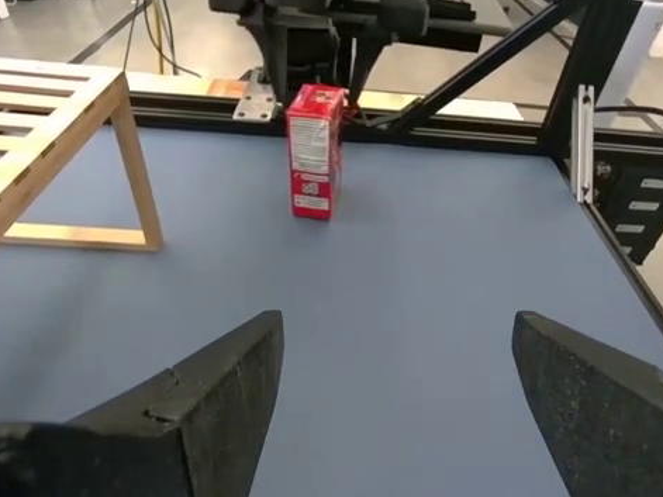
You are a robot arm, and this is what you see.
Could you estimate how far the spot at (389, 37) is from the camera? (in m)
0.384m

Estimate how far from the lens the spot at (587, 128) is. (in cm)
56.6cm

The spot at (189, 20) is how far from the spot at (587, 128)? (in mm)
3539mm

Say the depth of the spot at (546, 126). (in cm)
61.4cm

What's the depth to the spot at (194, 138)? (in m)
0.606m

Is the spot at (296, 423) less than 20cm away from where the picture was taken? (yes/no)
no

